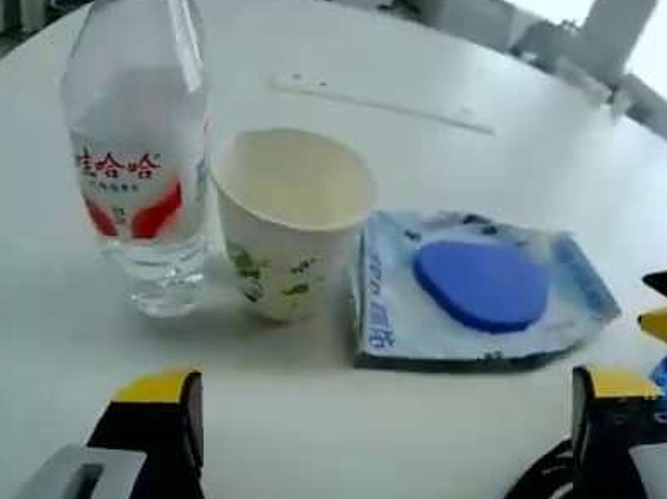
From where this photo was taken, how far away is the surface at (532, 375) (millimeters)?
Roughly 200 millimeters
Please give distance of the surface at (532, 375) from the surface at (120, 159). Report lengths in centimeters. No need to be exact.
Roughly 25 centimeters
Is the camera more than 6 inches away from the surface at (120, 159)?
No
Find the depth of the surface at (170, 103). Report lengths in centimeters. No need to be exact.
Roughly 10 centimeters
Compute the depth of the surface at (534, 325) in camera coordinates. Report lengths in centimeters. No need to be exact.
Roughly 22 centimeters
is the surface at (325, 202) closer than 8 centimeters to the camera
No
